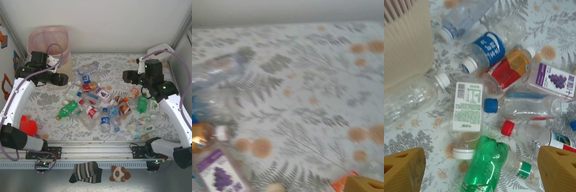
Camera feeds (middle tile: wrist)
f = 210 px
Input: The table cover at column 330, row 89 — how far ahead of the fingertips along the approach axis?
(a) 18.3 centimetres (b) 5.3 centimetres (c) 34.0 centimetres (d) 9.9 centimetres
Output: c
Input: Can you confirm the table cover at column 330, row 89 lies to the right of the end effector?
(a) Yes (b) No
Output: a
